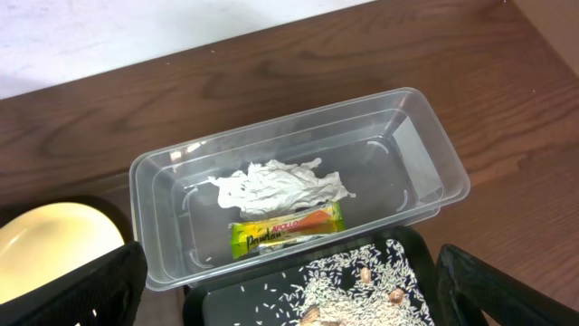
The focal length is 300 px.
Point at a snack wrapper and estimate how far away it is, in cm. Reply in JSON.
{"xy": [262, 235], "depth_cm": 33.9}
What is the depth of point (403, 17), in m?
0.513
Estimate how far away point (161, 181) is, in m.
0.326
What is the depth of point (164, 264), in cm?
27.2
